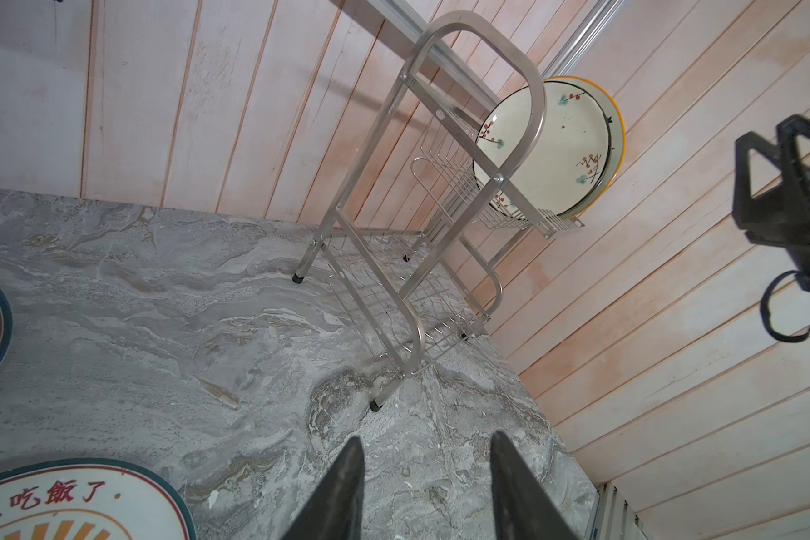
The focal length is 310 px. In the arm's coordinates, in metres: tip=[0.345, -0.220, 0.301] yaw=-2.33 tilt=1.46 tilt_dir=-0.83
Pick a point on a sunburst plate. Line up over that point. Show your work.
Sunburst plate: at (94, 505)
Spot straight below the gripper: below the picture
Error right in the picture ~ -0.113 m
Error up in the picture ~ 0.052 m
Picture right, in the arm's axes = (cos(yaw), sin(yaw)) = (cos(-2.33), sin(-2.33)) = (-0.688, -0.725)
Picture up, in the arm's axes = (-sin(yaw), cos(yaw)) = (0.725, -0.688)
Move = error right * picture right + error up * picture up = -0.113 * (-0.688, -0.725) + 0.052 * (0.725, -0.688) = (0.115, 0.046) m
Target = tip + move = (0.345, -0.220) + (0.115, 0.046) = (0.460, -0.174) m
Length of the move = sqrt(0.115**2 + 0.046**2) = 0.124 m
Lined up before the move (within 0.02 m)? 0.124 >= 0.02, so no
